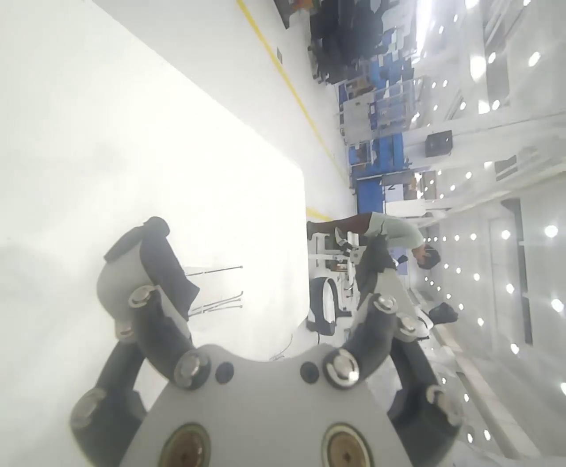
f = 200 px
Tell me the distance from the camera to point (363, 73). Reply in plain English. -> Roughly 4.62 meters from the viewpoint.
Need the farther of point (473, 169) and point (172, 58) from the camera. Reply in plain English. -> Point (473, 169) is the more distant one.
Estimate depth: point (372, 158). Reply in plain English. -> It's about 5.06 meters away.
If I'm looking through this camera, how far away is point (486, 263)? Reply in plain English. -> Estimated at 4.76 meters.
